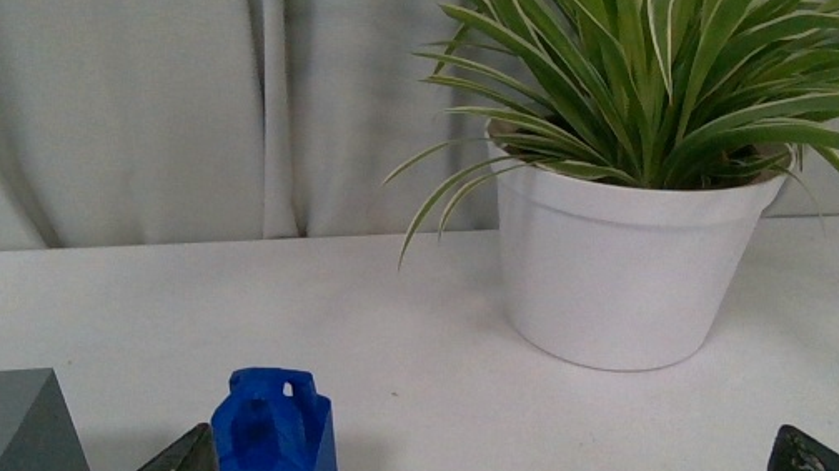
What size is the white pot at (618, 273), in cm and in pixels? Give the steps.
Real span ≈ 13.7 cm
Edges: (504, 266), (733, 274)
Apparent span = sqrt((733 - 504)^2 + (274 - 266)^2) = 229 px
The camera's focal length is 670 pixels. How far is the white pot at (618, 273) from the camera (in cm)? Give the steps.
Depth = focal length * real span / apparent span = 670 * 13.7 / 229 = 40.1 cm
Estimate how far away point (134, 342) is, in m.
0.448
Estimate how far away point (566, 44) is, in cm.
36.4
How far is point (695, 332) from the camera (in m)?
0.410
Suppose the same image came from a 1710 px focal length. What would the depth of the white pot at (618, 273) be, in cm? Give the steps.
Depth = focal length * real span / apparent span = 1710 * 13.7 / 229 = 102.3 cm
